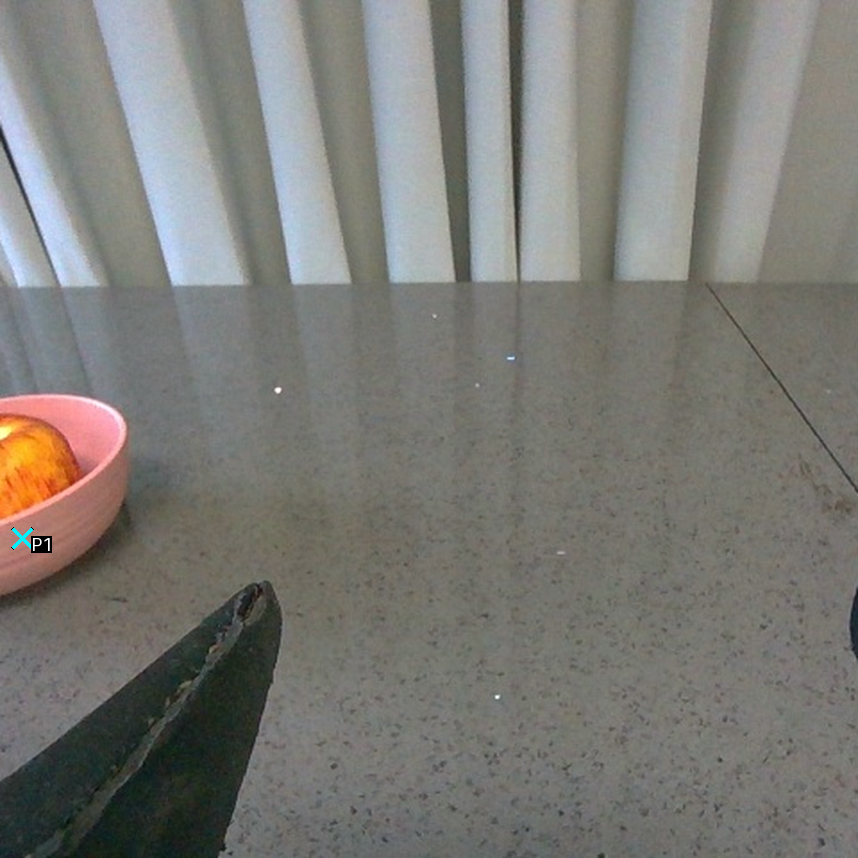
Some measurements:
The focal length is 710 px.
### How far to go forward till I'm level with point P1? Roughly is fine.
Approximately 15 cm

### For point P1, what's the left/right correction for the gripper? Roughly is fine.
Left 20 cm

